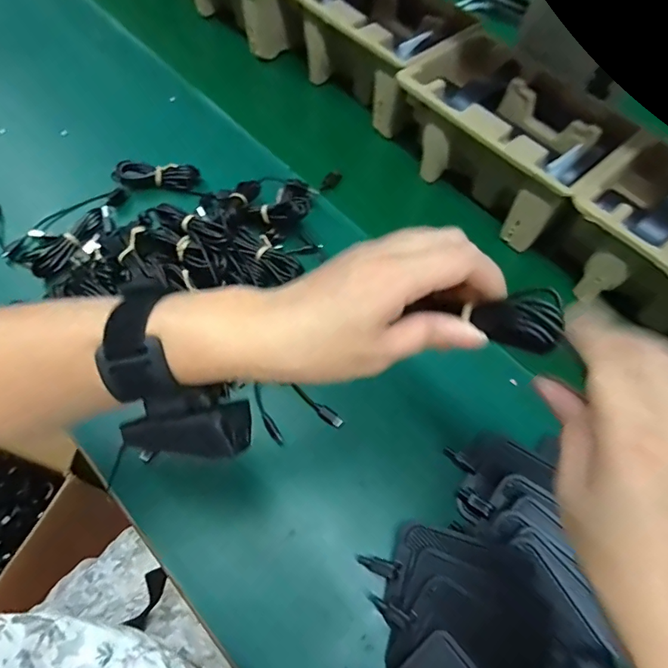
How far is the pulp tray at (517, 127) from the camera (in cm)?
51.8
